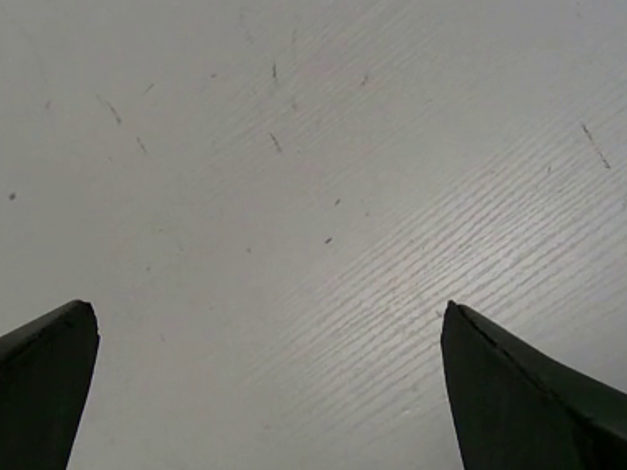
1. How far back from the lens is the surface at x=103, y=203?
Roughly 436 mm.
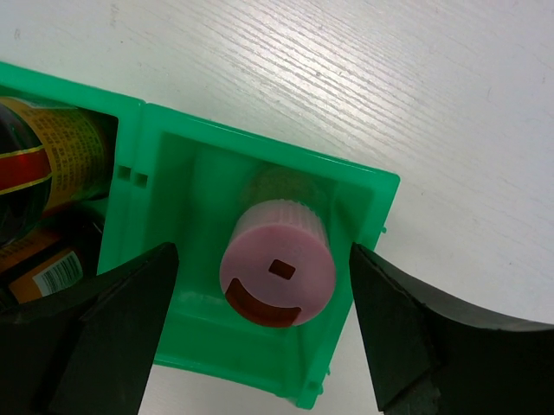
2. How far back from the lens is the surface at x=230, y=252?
Roughly 131 mm.
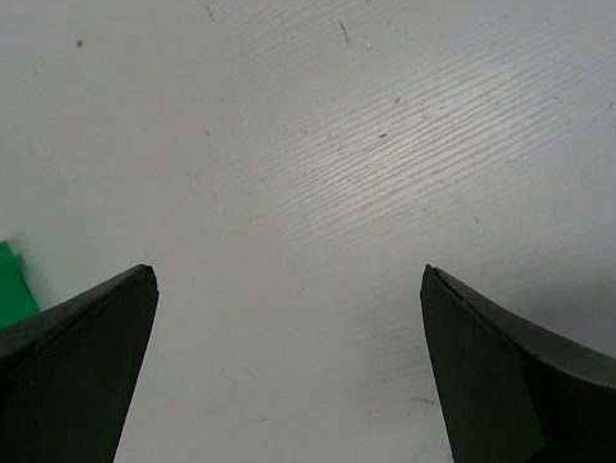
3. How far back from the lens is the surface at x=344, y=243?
Roughly 312 mm.
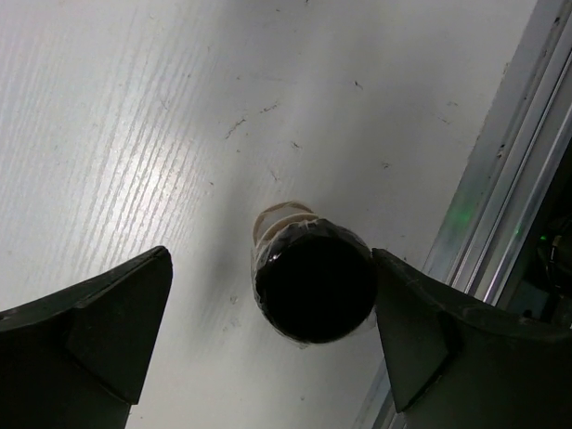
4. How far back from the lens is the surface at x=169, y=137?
Roughly 206 mm.
